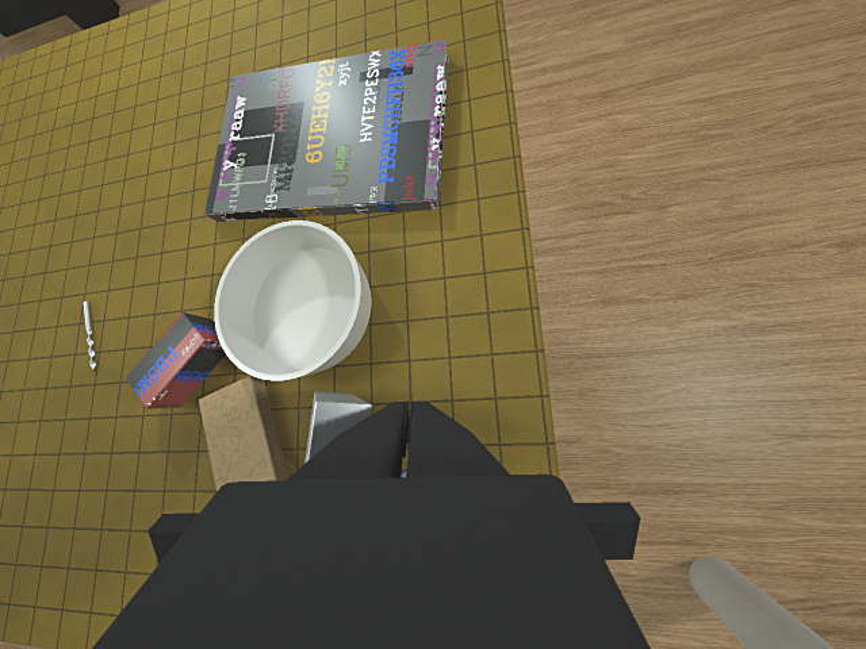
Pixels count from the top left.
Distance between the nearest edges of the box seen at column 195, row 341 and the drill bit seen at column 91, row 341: 0.068 meters
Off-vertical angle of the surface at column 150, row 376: 90 deg
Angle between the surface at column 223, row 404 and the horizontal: 0 deg
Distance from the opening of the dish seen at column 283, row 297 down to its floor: 0.027 meters
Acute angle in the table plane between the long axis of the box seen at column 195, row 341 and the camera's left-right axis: 48 deg
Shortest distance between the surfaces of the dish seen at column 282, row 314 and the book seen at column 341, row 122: 0.022 meters
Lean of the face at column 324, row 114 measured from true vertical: 90 deg
